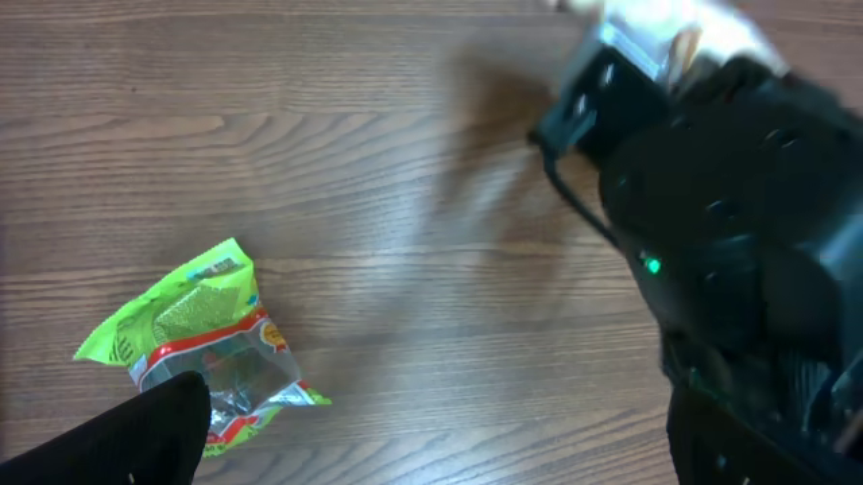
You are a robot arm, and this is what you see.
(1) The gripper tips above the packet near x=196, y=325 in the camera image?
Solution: nope
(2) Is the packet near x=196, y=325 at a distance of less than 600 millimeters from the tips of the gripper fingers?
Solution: yep
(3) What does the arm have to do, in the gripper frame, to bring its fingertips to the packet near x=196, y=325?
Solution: left 169 millimeters; down 117 millimeters; forward 183 millimeters
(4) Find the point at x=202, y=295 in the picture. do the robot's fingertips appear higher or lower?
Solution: lower
